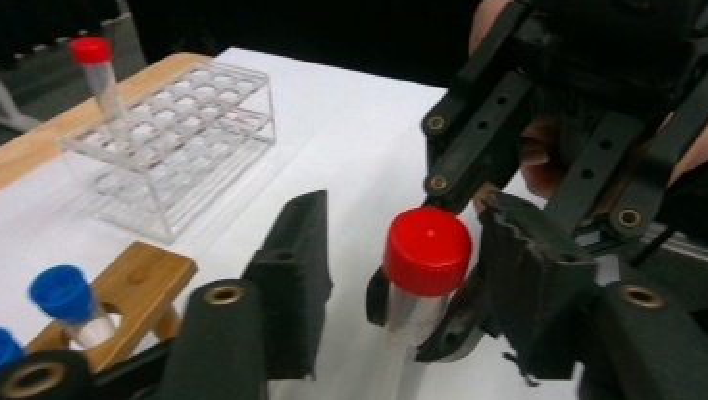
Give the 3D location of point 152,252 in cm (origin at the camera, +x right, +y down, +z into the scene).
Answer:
(-9.7, 2.6, 20.4)

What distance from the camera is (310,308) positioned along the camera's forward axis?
0.085m

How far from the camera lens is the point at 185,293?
0.288 m

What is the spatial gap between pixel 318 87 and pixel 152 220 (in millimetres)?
266

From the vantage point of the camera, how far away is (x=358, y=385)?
0.241 meters

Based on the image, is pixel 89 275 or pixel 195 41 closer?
pixel 89 275

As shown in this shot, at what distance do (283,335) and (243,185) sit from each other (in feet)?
1.017

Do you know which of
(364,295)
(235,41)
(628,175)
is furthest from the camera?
(235,41)

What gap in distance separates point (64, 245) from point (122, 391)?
313mm

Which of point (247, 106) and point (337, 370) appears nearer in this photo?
point (337, 370)

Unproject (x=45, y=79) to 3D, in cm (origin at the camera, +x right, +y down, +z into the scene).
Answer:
(-134.9, -52.5, 187.3)

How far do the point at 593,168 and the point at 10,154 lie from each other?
532 millimetres

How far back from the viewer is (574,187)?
0.385 feet

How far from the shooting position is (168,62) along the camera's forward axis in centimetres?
61.4

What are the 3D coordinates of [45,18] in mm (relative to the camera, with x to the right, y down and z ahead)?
(-1457, -858, 2033)

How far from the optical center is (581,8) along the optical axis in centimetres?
12.5

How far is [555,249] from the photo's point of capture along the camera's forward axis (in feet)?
0.237

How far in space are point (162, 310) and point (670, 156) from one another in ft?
0.648

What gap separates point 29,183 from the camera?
374 millimetres

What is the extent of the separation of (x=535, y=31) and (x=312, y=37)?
39.30 inches

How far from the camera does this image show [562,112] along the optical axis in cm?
14.6

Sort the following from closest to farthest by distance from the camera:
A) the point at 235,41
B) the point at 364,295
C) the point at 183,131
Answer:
1. the point at 364,295
2. the point at 183,131
3. the point at 235,41
